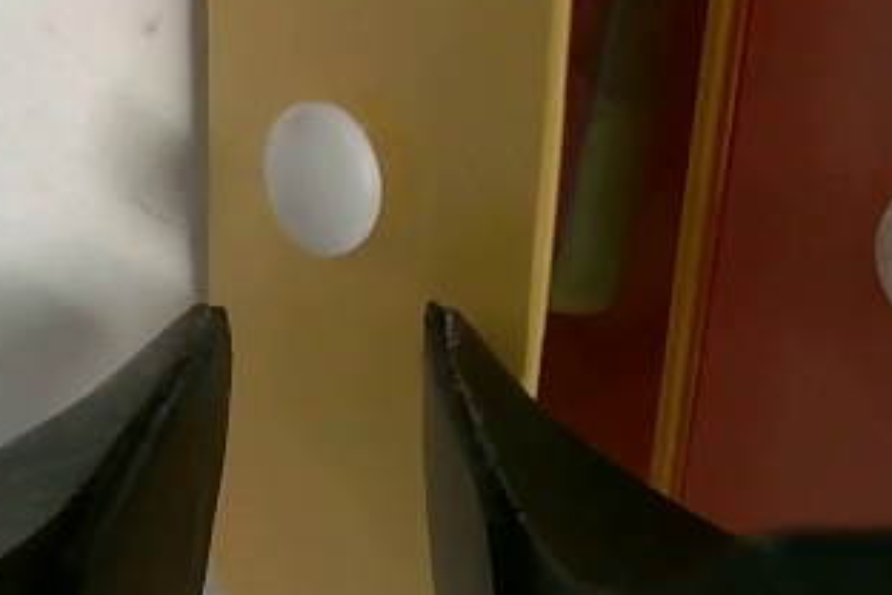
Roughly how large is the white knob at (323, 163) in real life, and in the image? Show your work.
Actual size ≈ 2.3 cm
Opposite edges: (323, 101), (323, 258)
Size in pixels = 258 − 101 = 157 px
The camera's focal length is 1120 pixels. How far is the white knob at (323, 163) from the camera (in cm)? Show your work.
Distance from the camera = focal length × actual size / size in pixels = 1120 × 2.3 / 157 = 16.4 cm
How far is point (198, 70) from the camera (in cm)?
18.6
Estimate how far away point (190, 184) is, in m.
0.190
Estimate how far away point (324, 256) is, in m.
0.165
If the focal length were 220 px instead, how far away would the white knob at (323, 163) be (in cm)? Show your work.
Distance from the camera = focal length × actual size / size in pixels = 220 × 2.3 / 157 = 3.2 cm
